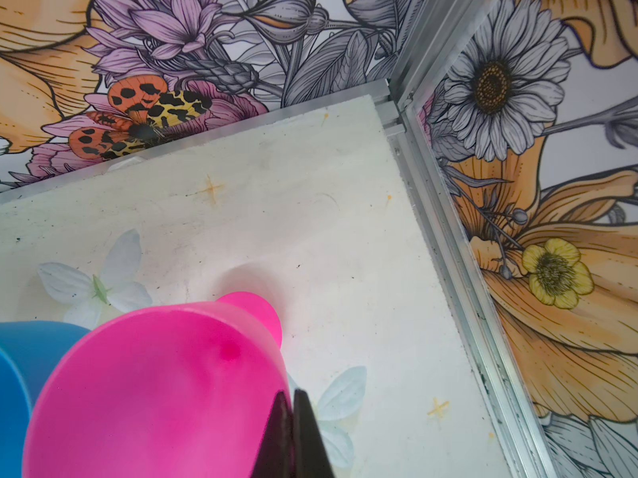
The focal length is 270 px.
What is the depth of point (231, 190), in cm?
28.5
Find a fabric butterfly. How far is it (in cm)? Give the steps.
Pixel: (156, 108)
Edges: (69, 135), (197, 93)
Apparent size = sqrt((197 - 69)^2 + (135 - 93)^2) = 135 px
Actual size ≈ 13.0 cm
Depth = focal length * actual size / apparent size = 270 * 13.0 / 135 = 26.0 cm
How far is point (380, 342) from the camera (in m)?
0.27
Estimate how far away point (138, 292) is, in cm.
26.8
